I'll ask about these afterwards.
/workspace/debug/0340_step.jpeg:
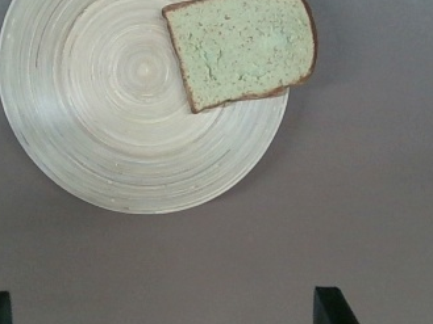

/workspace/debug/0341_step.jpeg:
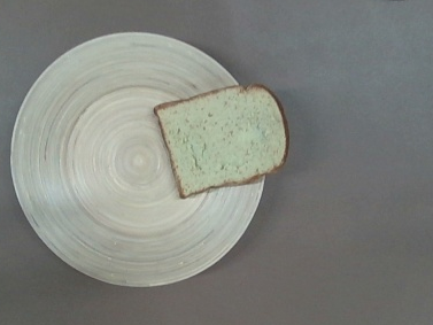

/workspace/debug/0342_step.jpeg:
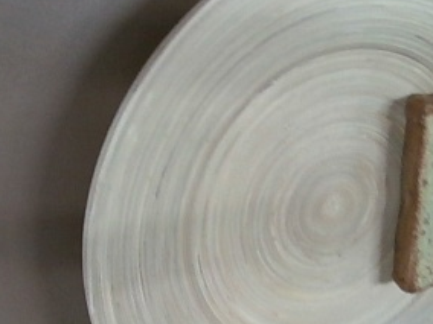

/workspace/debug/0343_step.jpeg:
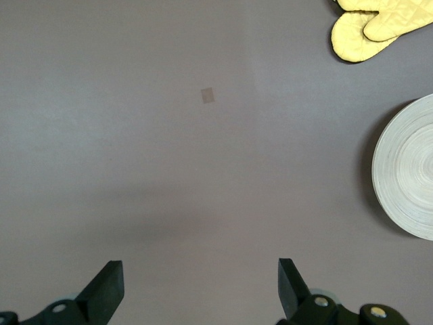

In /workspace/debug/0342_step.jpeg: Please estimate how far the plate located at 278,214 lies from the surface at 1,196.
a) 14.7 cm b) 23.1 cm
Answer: a
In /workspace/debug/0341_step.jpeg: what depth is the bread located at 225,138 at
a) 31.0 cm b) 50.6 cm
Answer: b
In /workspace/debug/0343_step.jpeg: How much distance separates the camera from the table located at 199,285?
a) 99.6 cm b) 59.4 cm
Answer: b
